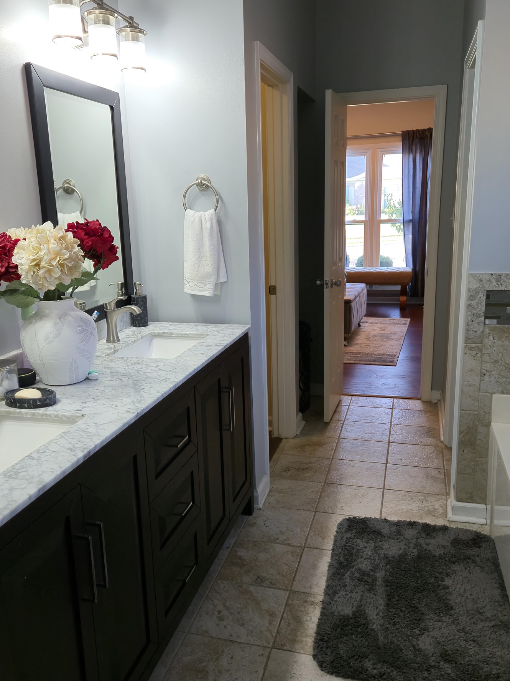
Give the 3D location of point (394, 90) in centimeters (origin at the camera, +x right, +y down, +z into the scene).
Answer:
(89, -161, 385)

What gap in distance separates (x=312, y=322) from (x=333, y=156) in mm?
1205

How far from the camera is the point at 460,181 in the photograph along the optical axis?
323 cm

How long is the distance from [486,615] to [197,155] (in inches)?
82.6

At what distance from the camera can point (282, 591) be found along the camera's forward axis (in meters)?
2.25

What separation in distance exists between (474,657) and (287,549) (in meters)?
0.84

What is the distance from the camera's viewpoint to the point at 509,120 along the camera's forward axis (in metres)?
2.32

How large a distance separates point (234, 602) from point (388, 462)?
56.1 inches

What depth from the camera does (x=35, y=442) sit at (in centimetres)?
158

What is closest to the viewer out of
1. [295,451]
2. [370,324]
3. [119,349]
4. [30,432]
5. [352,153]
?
[30,432]

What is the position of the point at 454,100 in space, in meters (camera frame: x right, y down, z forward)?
(1.24, -1.49, 3.76)

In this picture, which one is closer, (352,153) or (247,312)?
(247,312)

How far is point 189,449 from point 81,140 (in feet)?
4.13

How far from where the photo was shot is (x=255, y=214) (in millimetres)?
2682

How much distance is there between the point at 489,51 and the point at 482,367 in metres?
1.24

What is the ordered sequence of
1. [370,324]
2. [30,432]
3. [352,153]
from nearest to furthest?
[30,432] → [370,324] → [352,153]

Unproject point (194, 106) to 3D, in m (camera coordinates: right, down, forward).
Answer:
(-0.26, -0.99, 2.53)

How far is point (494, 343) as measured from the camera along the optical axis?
2.53 meters

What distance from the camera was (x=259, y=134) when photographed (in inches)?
106

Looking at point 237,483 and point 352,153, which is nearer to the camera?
point 237,483

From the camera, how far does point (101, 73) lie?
2.42 m

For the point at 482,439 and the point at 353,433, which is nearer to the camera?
the point at 482,439

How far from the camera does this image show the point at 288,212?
11.2ft
